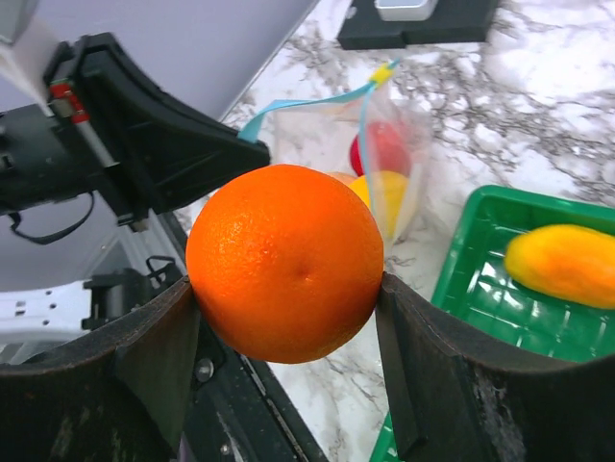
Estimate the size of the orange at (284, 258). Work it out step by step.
Actual size ≈ 6.7 cm
Edges: (253, 171), (321, 357)
Size in the image = √((321 - 253)² + (357 - 171)²) = 198 px
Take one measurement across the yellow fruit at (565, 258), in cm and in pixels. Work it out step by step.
Actual size ≈ 5.9 cm
Edges: (556, 297), (573, 225)
Size in the image = √((573 - 556)² + (297 - 225)²) = 74 px
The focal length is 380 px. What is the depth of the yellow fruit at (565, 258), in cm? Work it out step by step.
Distance from the camera = focal length × actual size / size in the image = 380 × 5.9 / 74 = 30.3 cm
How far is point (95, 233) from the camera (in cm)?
71.3
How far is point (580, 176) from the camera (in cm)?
35.1
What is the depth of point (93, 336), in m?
0.09
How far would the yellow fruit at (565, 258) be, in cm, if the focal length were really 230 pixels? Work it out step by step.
Distance from the camera = focal length × actual size / size in the image = 230 × 5.9 / 74 = 18.3 cm
